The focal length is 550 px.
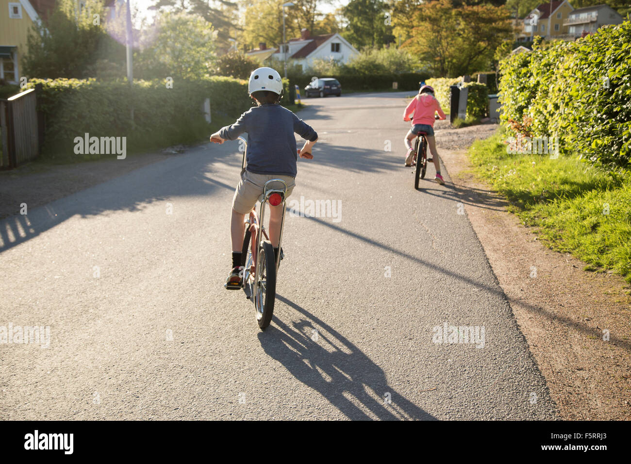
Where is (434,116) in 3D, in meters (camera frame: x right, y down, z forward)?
(2.17, -2.12, 10.05)

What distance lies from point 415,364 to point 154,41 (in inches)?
850

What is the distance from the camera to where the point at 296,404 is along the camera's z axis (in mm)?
3402

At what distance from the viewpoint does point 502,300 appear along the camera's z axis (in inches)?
200

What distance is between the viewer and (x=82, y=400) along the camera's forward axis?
11.4 feet

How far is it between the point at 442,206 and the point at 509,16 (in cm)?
5001

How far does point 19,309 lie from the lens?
193 inches

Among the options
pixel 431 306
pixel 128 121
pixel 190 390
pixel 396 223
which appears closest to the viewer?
pixel 190 390

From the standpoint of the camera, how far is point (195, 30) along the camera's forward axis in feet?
77.8

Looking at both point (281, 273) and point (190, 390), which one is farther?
point (281, 273)

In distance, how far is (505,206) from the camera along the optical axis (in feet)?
28.1

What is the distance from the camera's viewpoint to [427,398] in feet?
11.4

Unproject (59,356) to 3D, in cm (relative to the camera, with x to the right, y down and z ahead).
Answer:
(-190, 92, 408)

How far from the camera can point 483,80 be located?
21.6 metres

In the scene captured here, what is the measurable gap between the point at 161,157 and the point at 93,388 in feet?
39.3

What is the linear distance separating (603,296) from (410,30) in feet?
187

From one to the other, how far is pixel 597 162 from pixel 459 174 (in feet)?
11.9

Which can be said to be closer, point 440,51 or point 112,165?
point 112,165

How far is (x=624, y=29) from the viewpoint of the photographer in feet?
24.7

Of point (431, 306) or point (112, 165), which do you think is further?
point (112, 165)

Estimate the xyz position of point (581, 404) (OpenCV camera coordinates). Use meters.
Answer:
(1.64, 1.06, 3.39)

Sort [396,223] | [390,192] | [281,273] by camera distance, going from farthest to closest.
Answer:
[390,192] > [396,223] > [281,273]
